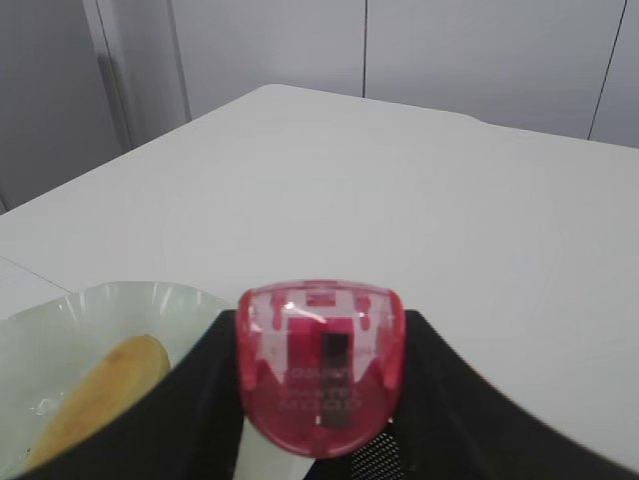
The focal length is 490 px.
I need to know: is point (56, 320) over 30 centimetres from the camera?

yes

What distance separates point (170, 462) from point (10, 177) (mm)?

1282 millimetres

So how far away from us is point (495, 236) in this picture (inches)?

21.0 inches

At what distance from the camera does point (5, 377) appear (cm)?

35.5 centimetres

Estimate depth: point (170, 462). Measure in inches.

2.5 inches

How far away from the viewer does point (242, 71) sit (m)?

1.094 metres

